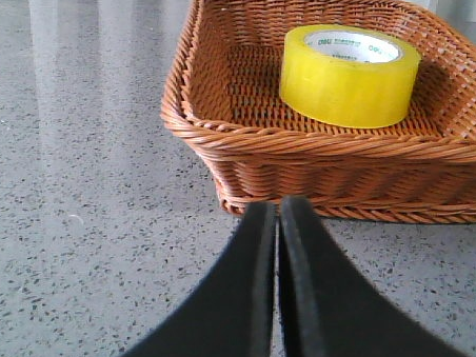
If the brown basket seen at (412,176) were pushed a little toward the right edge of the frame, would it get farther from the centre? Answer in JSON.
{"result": "yes"}
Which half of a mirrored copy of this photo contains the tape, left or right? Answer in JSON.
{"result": "left"}
